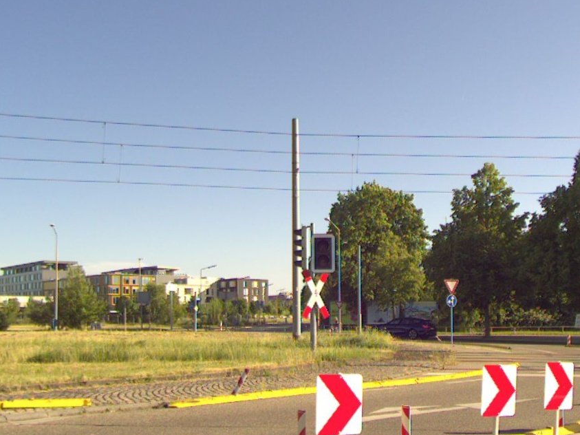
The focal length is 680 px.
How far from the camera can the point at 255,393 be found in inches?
423

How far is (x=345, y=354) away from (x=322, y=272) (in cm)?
220

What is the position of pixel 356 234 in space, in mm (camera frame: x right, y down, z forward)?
(7221, 1791, 73863)

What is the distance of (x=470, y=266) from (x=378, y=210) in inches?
989

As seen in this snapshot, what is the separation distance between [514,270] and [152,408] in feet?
138

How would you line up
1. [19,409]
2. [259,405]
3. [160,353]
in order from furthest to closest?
1. [160,353]
2. [259,405]
3. [19,409]

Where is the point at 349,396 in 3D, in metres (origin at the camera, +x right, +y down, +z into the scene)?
(0.53, 1.51, 5.82)

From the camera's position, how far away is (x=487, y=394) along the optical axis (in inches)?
266

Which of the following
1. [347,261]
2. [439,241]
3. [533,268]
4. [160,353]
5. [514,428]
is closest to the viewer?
[514,428]

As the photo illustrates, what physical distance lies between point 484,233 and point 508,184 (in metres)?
4.53

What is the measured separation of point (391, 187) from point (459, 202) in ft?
70.9

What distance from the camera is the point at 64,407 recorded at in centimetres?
896

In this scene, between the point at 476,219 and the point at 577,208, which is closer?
the point at 577,208

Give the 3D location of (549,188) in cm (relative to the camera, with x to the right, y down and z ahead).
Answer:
(1807, -193, 4711)

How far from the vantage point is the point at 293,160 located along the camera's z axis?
88.7 feet

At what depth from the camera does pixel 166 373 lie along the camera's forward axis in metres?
12.2

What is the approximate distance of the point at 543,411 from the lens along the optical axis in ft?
29.9

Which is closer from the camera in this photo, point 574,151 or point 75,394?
point 75,394

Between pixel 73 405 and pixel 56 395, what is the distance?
95 cm

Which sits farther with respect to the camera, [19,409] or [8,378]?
[8,378]

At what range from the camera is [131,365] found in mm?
13330

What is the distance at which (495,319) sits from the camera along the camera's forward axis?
72.8 metres

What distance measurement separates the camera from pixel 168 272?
146 ft
